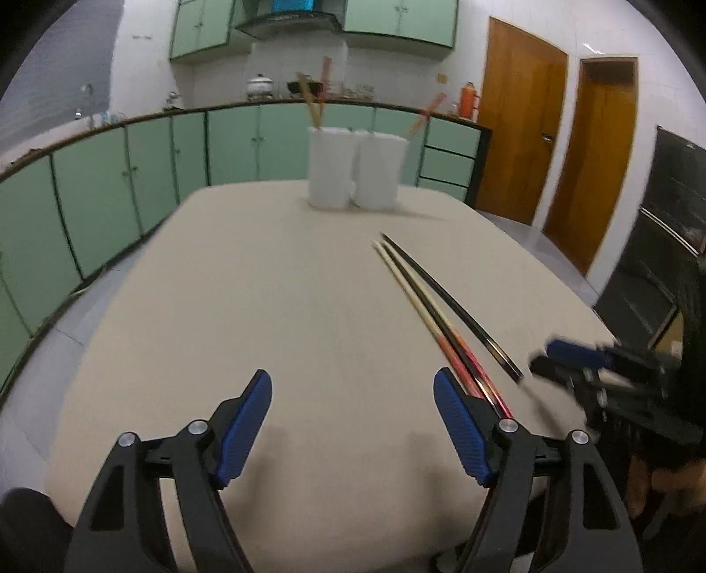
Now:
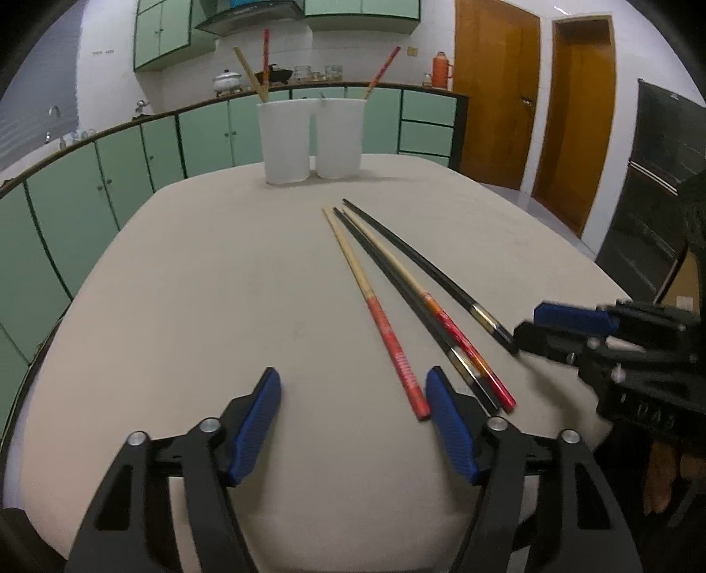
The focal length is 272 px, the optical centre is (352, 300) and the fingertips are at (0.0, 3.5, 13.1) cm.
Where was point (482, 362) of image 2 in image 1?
[494, 387]
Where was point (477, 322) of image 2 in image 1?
[490, 354]
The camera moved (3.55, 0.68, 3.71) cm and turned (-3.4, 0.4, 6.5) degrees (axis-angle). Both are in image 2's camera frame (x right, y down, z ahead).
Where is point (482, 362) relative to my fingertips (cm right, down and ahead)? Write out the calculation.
Match in image 1: (494, 387)
Lens distortion: too large to triangulate
Depth ≈ 13.0 cm
Right of the camera ≈ 6.9 cm
Down from the camera ≈ 3.3 cm
From the fingertips = (right, down, depth) - fingertips = (6.9, 3.3, 13.0) - (0.0, 3.5, 13.1) = (6.9, -0.2, -0.1) cm
Between the fingers? no
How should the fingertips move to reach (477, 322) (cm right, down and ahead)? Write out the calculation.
Match in image 1: (490, 354)
Lens distortion: too large to triangulate
Depth ≈ 16.1 cm
Right of the camera ≈ 8.0 cm
Down from the camera ≈ 1.5 cm
From the fingertips = (right, down, depth) - fingertips = (8.0, 1.5, 16.1) - (0.0, 3.5, 13.1) = (8.0, -2.0, 3.0) cm
Between the fingers? no
